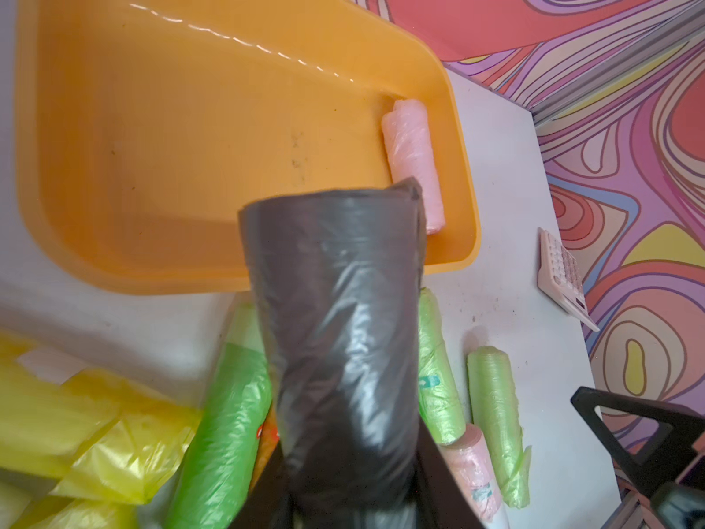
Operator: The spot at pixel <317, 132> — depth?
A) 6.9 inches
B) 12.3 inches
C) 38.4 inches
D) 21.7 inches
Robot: B
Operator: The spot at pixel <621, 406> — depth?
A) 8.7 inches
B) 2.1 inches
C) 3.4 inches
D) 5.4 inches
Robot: A
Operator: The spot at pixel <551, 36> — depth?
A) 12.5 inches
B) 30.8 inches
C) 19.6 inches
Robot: C
